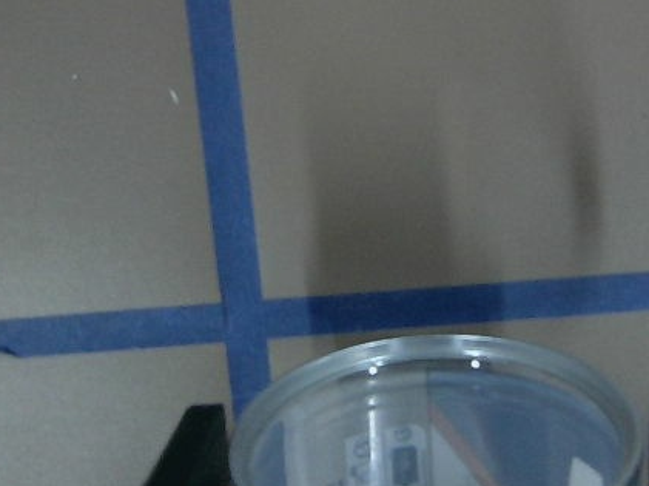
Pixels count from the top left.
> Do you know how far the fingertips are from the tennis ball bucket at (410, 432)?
0.008 m
